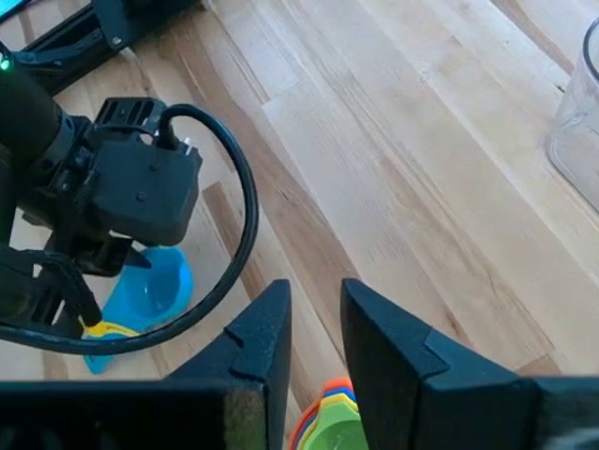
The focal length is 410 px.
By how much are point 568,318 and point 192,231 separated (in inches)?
11.77

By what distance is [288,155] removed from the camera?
36.8 centimetres

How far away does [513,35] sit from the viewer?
13.84 inches

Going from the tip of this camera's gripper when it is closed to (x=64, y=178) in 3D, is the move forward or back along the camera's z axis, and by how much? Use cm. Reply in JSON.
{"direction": "forward", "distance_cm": 10.0}

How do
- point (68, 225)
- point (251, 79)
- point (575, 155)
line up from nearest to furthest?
1. point (68, 225)
2. point (575, 155)
3. point (251, 79)

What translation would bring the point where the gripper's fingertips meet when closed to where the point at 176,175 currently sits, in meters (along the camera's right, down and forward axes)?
(-0.075, -0.047, 0.117)

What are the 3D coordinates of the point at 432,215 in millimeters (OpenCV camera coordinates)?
(104, -7, 322)

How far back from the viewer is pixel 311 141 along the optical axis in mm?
366

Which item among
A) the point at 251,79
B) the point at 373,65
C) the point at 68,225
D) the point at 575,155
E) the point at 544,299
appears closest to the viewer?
the point at 68,225

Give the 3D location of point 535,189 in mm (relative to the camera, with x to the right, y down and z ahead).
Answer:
(177, -27, 309)

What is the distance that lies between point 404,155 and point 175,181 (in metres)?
0.199

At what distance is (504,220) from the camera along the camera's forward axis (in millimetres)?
308

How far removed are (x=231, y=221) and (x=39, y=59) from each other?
30.0 centimetres

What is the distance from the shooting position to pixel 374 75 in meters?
0.372

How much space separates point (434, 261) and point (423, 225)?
0.030 metres

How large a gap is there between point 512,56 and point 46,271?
1.253 ft

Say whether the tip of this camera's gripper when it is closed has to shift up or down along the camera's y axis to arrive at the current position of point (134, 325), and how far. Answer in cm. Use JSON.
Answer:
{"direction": "down", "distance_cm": 6.4}

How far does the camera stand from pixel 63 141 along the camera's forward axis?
0.691 feet

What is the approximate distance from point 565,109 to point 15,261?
1.241 feet

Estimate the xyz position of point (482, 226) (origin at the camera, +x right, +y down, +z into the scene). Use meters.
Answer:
(0.137, 0.002, 0.310)

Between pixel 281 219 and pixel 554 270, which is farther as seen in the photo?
pixel 281 219

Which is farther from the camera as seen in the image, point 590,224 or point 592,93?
point 590,224

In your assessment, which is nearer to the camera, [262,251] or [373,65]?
[262,251]

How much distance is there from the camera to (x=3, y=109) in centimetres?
17.5

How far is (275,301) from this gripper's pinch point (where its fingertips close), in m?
0.025

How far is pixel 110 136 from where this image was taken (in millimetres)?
243

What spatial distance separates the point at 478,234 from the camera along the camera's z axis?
0.309 metres
